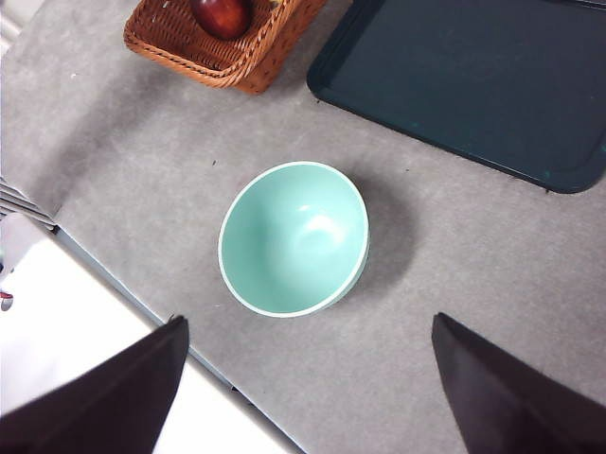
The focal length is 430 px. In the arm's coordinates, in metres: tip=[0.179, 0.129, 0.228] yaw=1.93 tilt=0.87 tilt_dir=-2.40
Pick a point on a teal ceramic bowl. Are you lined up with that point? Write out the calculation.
Teal ceramic bowl: at (294, 238)
Spot straight below the gripper: (429, 381)
Offset right in the picture ≈ -0.102 m
Offset up in the picture ≈ 0.118 m
Picture right, in the arm's axes = (cos(yaw), sin(yaw)) = (cos(1.93), sin(1.93)) = (-0.352, 0.936)
Picture up, in the arm's axes = (-sin(yaw), cos(yaw)) = (-0.936, -0.352)
Move = offset right × picture right + offset up × picture up = -0.102 × (-0.352, 0.936) + 0.118 × (-0.936, -0.352) = (-0.075, -0.137) m
New position = tip + move = (0.179, 0.129) + (-0.075, -0.137) = (0.104, -0.008) m
Distance to move = √((-0.075)² + (-0.137)²) = 0.156 m
Lined up (within 0.02 m)? 0.156 ≥ 0.02, so no
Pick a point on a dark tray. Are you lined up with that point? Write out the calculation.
Dark tray: at (493, 80)
Spot straight below the gripper: (429, 381)
Offset right in the picture ≈ 0.076 m
Offset up in the picture ≈ 0.229 m
Picture right, in the arm's axes = (cos(yaw), sin(yaw)) = (cos(1.93), sin(1.93)) = (-0.352, 0.936)
Picture up, in the arm's axes = (-sin(yaw), cos(yaw)) = (-0.936, -0.352)
Move = offset right × picture right + offset up × picture up = 0.076 × (-0.352, 0.936) + 0.229 × (-0.936, -0.352) = (-0.241, -0.009) m
New position = tip + move = (0.179, 0.129) + (-0.241, -0.009) = (-0.062, 0.120) m
Distance to move = √((-0.241)² + (-0.009)²) = 0.241 m
Lined up (within 0.02 m)? 0.241 ≥ 0.02, so no
